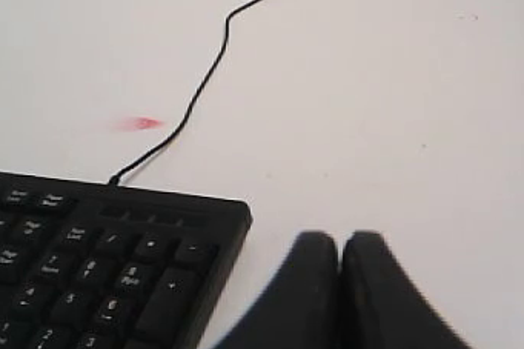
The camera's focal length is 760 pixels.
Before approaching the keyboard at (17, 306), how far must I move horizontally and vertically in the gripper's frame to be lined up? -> left: 13.0 cm, down: 11.3 cm
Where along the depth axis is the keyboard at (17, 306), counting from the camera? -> about 31.9 cm
